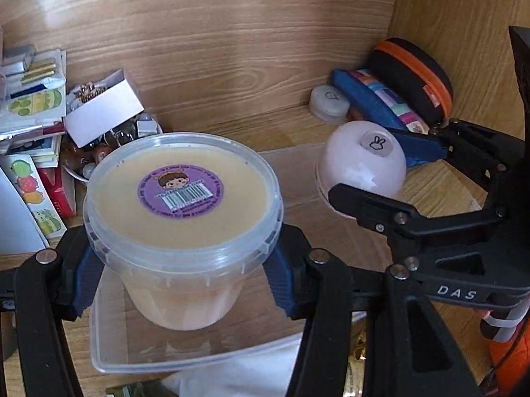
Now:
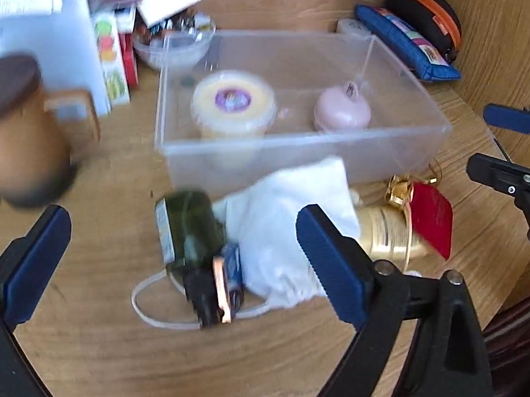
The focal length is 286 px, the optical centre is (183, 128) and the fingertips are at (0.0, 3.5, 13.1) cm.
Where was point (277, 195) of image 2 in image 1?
[230, 390]
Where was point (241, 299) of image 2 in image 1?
out of view
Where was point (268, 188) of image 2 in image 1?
[221, 381]
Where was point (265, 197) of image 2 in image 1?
[217, 392]
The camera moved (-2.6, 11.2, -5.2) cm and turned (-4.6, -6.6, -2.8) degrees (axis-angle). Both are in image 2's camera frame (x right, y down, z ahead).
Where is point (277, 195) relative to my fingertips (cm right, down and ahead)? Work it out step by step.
In image 1: (230, 390)
Lens distortion: too large to triangulate
Depth by eye ≈ 18.0 cm
Right of the camera ≈ 6.2 cm
Down from the camera ≈ 4.4 cm
From the fingertips = (right, down, depth) - fingertips = (6.2, 4.4, 18.0) - (0.0, 3.5, 13.1) = (6.2, 0.9, 4.9) cm
Between the fingers? no
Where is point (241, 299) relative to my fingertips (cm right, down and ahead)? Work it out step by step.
In image 1: out of view, so can't triangulate
Depth by eye ≈ 15.6 cm
Right of the camera ≈ 3.7 cm
Down from the camera ≈ 10.9 cm
From the fingertips = (right, down, depth) - fingertips = (3.7, 10.9, 15.6) - (0.0, 3.5, 13.1) = (3.7, 7.4, 2.5) cm
Between the fingers? no
